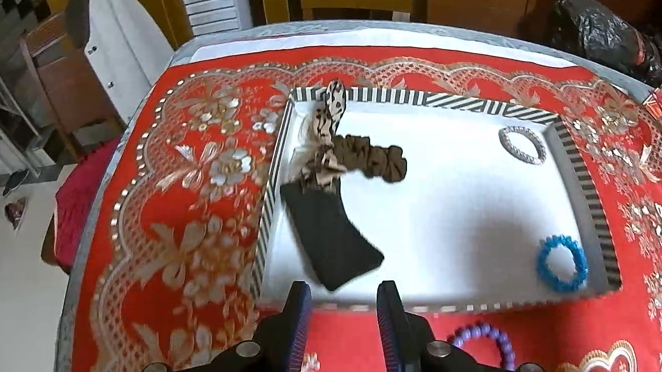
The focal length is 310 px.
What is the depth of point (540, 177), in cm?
30.2
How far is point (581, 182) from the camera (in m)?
0.274
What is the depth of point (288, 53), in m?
0.420
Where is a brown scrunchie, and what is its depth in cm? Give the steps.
Pixel: (354, 153)
Edge pixels: (333, 145), (406, 169)
Span in pixels = sqrt((406 - 333)^2 + (169 - 145)^2) = 77 px
Actual span: about 7.2 cm
Distance from the camera = focal length * actual span / span in pixels = 310 * 7.2 / 77 = 29.0 cm
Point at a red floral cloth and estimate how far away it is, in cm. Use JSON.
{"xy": [166, 273], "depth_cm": 24.6}
